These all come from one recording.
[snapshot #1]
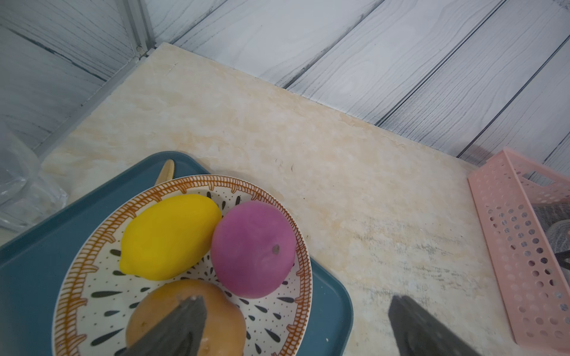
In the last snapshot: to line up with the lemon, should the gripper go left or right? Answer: Left
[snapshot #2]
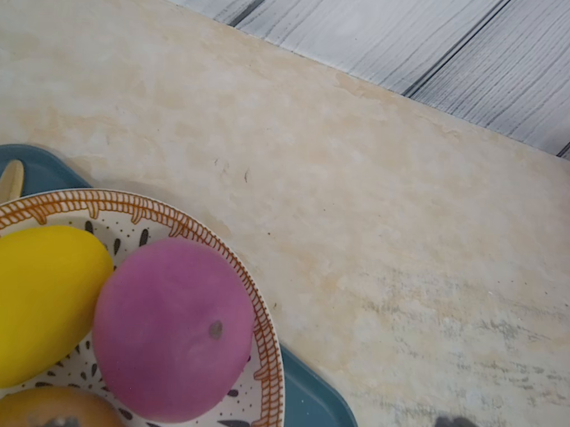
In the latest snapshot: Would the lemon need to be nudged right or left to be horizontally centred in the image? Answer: Right
